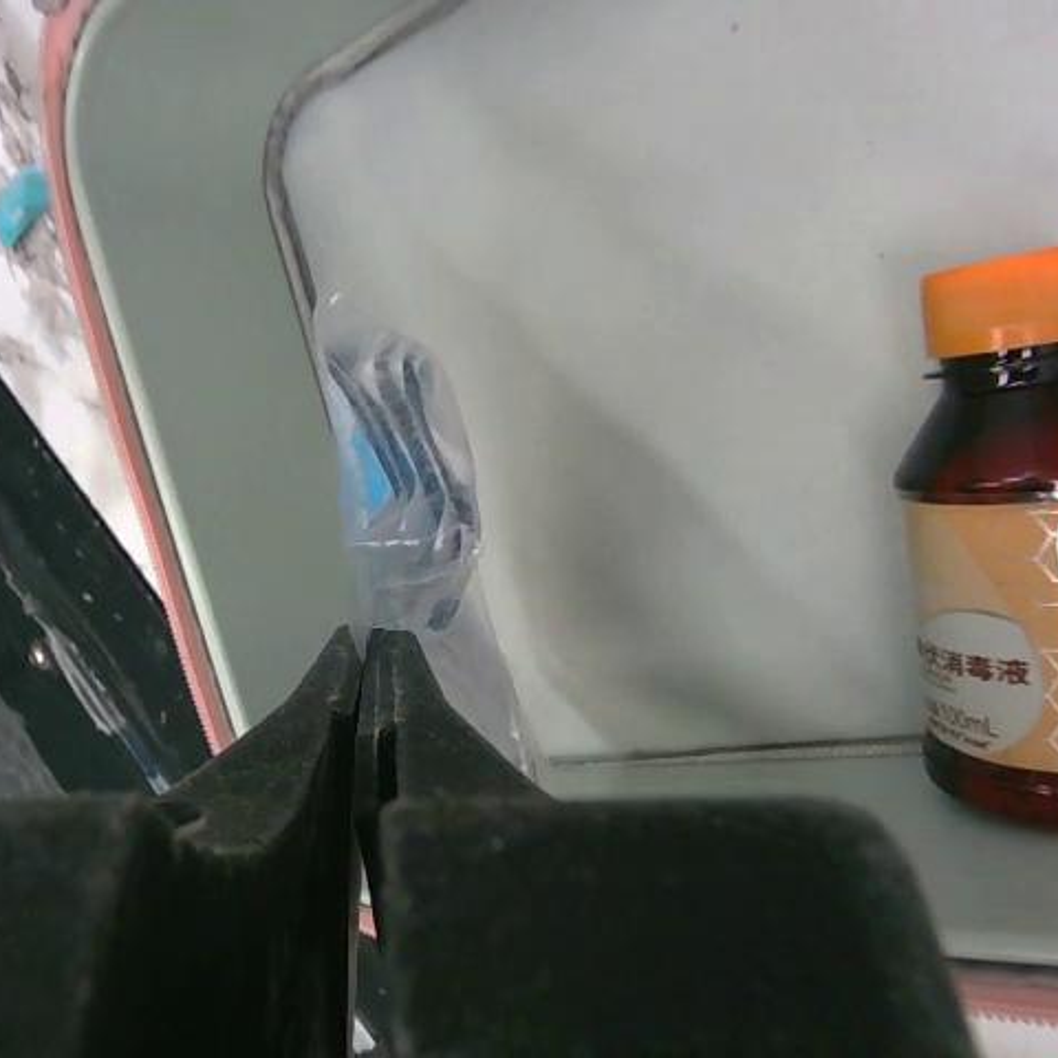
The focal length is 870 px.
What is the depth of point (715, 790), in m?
0.209
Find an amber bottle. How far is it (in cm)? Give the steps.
Pixel: (1003, 479)
Endpoints: (1003, 258), (1003, 814)
Apparent span = 814 - 258 = 556 px
Actual span: about 9.7 cm
Depth = focal length * actual span / apparent span = 870 * 9.7 / 556 = 15.2 cm
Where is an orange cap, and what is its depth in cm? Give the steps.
Pixel: (1048, 296)
Endpoints: (1010, 257), (1026, 344)
Apparent span = sqrt((1026 - 1010)^2 + (344 - 257)^2) = 88 px
Actual span: about 1.5 cm
Depth = focal length * actual span / apparent span = 870 * 1.5 / 88 = 14.8 cm
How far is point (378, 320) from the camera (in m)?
0.251
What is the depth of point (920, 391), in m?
0.183
